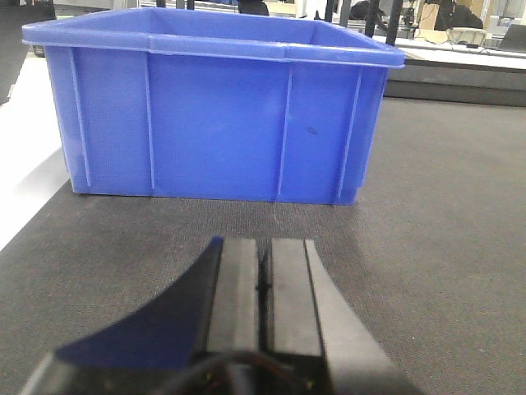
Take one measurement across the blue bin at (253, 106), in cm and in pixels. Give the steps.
Actual size ≈ 32.1 cm
Endpoints: (54, 97), (379, 112)
Apparent size = √((379 - 54)² + (112 - 97)²) = 325 px
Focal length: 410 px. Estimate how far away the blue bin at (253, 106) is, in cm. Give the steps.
Distance = focal length × actual size / apparent size = 410 × 32.1 / 325 = 40.5 cm
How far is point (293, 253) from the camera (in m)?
0.11
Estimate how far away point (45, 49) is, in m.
0.36
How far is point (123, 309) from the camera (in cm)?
29.3
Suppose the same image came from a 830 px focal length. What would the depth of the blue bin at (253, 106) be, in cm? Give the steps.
Distance = focal length × actual size / apparent size = 830 × 32.1 / 325 = 82.0 cm
